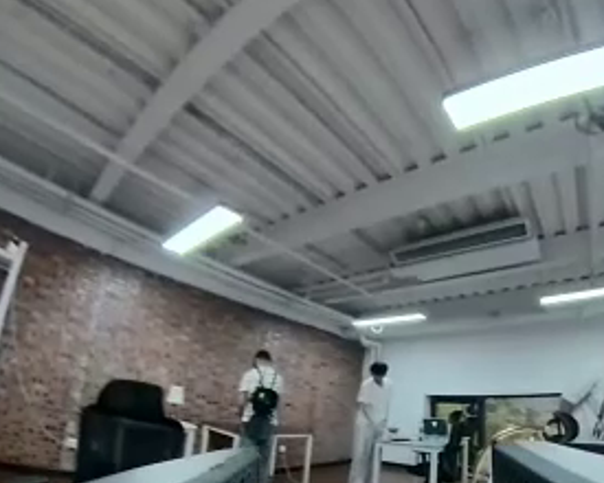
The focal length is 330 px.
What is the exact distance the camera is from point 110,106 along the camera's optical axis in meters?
2.449

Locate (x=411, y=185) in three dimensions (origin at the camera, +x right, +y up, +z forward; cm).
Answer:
(88.2, 47.5, 259.0)

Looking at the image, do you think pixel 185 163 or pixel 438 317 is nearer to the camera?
pixel 185 163

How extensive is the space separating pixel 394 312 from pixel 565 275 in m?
2.918

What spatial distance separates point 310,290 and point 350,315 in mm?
1317

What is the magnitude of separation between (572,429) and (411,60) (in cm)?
224.0

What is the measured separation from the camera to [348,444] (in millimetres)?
5535

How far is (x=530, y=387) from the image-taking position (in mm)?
4101

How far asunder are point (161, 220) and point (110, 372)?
177.8cm

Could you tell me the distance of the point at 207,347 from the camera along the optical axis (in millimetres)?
4206

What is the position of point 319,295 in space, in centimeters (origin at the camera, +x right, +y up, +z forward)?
(26.7, -85.9, 524.4)

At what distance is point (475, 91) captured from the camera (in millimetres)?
1220

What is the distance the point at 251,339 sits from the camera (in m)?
4.734

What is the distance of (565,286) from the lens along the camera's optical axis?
3961 millimetres

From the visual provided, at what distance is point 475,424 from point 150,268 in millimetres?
5512

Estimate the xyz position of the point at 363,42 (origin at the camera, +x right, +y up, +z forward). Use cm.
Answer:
(31.0, 114.8, 174.8)

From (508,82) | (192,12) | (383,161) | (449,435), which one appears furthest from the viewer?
(449,435)

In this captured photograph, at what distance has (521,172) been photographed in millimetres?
1957

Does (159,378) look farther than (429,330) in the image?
No

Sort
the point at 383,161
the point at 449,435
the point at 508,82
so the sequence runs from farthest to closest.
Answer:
the point at 449,435
the point at 383,161
the point at 508,82

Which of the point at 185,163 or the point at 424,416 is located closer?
the point at 185,163

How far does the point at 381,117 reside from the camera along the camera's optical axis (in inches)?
87.75

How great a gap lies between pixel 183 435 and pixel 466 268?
322.2 centimetres
